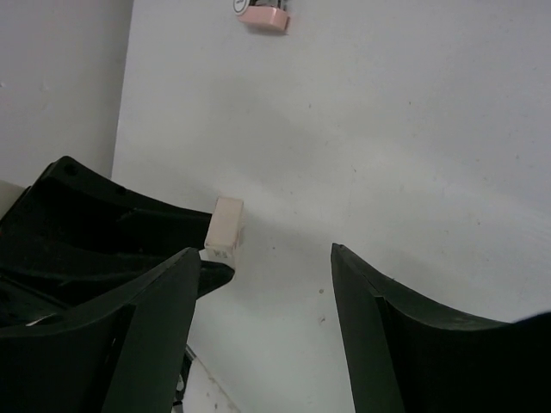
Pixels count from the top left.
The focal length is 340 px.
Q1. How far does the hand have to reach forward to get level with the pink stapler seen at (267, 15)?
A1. The pink stapler seen at (267, 15): 266 millimeters.

